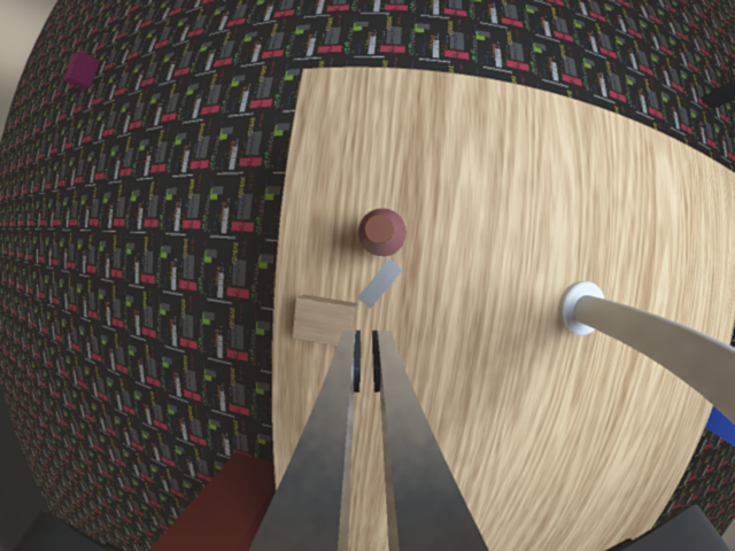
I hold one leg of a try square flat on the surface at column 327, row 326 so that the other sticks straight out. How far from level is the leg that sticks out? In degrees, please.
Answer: 90
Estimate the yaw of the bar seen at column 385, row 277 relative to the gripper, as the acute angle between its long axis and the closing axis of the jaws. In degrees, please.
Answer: 50
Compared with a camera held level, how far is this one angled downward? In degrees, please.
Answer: 83
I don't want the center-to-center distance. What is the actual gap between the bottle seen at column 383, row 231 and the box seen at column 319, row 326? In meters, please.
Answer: 0.08
